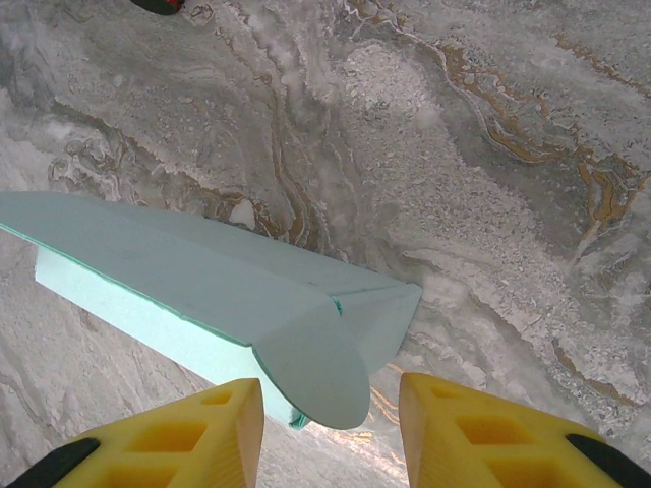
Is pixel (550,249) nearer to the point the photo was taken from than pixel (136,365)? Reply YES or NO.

YES

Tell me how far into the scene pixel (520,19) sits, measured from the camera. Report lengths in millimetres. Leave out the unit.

199

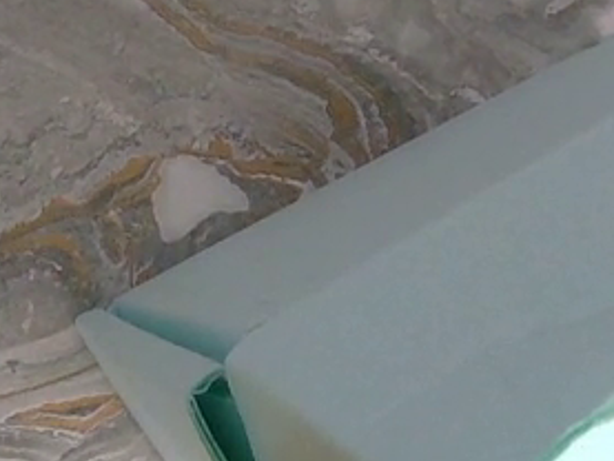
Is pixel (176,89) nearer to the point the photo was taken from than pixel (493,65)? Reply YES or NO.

YES

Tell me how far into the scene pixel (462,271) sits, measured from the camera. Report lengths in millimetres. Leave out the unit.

106

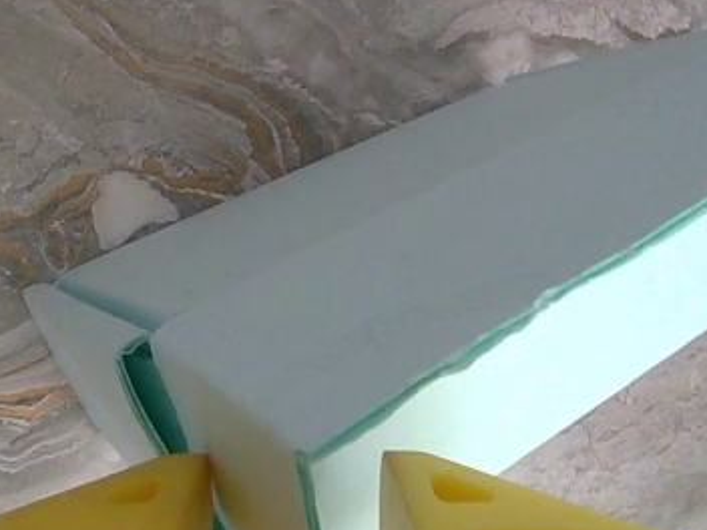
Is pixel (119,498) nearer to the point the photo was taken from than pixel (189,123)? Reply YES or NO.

YES

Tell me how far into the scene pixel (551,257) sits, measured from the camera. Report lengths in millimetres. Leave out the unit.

100

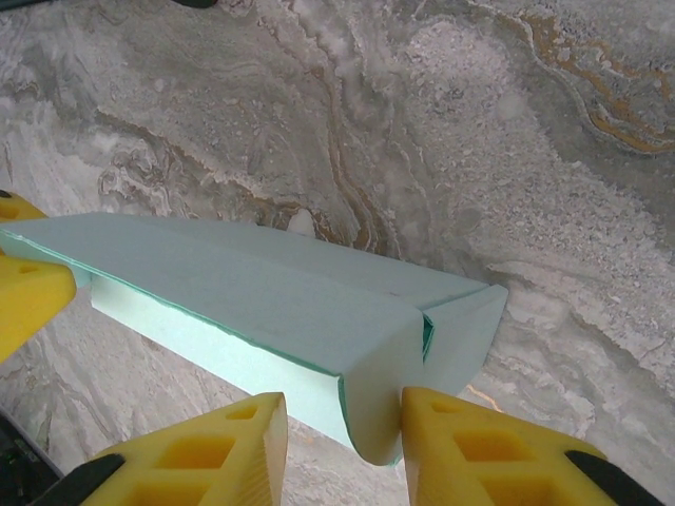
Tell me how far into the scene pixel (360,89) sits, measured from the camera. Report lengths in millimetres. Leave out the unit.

229

